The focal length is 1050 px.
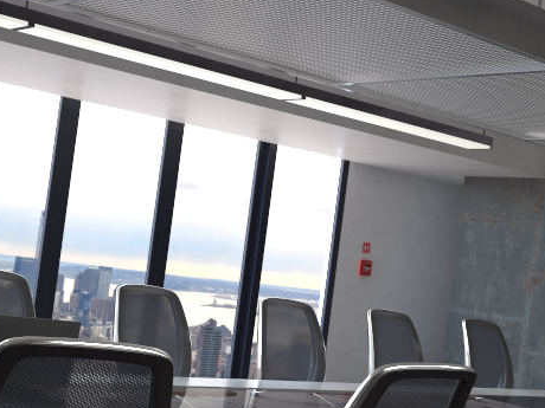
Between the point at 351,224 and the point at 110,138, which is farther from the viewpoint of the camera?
the point at 351,224

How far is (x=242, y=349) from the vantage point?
1050 centimetres

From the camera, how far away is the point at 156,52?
239 inches

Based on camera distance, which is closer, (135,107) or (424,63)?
(424,63)

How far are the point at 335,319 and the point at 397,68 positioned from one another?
22.2 feet

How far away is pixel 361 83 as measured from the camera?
516cm

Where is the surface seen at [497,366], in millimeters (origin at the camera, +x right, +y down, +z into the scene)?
(1541, 1119, 7315)

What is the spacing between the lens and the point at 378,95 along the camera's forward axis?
218 inches

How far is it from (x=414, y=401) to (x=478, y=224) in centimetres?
833

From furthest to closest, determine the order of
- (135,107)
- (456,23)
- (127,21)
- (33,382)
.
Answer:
1. (135,107)
2. (127,21)
3. (456,23)
4. (33,382)

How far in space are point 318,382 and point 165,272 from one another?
4.31 m

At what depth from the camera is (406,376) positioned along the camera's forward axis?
271 centimetres

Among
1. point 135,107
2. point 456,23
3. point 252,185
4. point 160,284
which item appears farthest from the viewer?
point 252,185

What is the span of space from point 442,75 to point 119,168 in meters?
5.20

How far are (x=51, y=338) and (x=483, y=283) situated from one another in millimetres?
9173

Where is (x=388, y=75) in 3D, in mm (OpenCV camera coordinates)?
(539, -605, 4981)

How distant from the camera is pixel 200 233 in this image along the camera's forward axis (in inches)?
399

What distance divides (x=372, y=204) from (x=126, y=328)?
658 centimetres

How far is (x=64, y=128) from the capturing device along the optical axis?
9086 mm

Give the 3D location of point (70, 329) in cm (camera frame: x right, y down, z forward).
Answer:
(-82, 51, 420)

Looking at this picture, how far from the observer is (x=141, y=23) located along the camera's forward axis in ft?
14.7

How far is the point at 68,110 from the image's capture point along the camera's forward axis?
910cm

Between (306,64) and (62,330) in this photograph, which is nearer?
(62,330)
